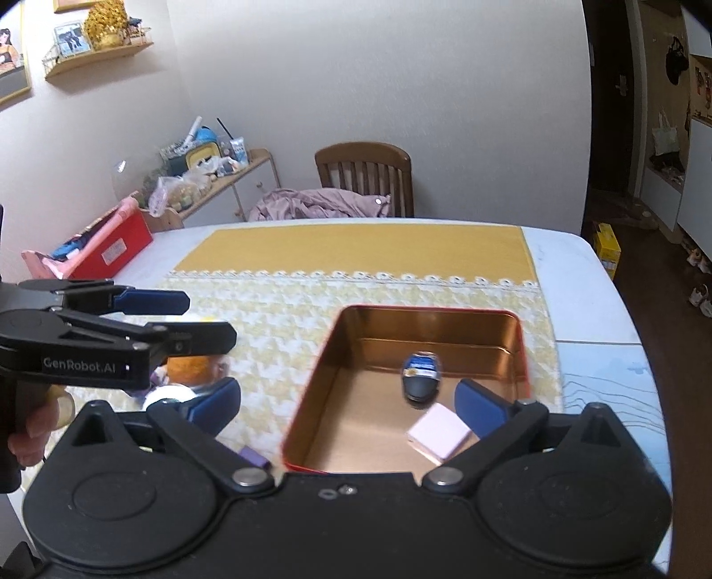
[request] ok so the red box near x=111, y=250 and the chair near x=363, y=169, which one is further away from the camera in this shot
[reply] The chair sits farther back.
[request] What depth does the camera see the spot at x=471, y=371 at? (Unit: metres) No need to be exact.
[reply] That's 0.32 metres.
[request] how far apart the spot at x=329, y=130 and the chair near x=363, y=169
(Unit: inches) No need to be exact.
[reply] I'd say 8 inches.
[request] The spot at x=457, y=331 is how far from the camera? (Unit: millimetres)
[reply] 333 millimetres.
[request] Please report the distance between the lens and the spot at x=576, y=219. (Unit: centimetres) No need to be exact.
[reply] Depth: 109 centimetres.
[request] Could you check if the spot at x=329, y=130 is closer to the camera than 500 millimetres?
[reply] No.
